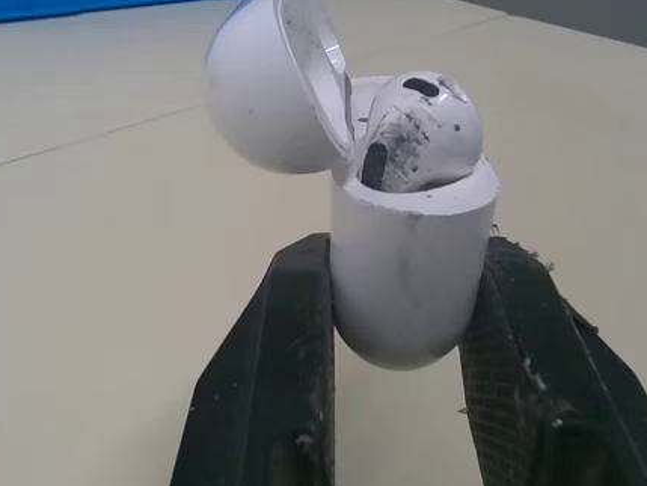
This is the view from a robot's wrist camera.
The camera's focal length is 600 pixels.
1. Say the depth of the spot at pixel x=226, y=385.
6.4 cm
2. whats closer to the camera the spot at pixel x=112, y=156 or the spot at pixel x=388, y=169
the spot at pixel x=388, y=169
3. If I'm looking through this camera, how far away is the spot at pixel x=285, y=144?
6.7 cm
4. depth of the spot at pixel x=426, y=323
7.3 cm
5. The spot at pixel x=397, y=230 — depth?
6.6 cm
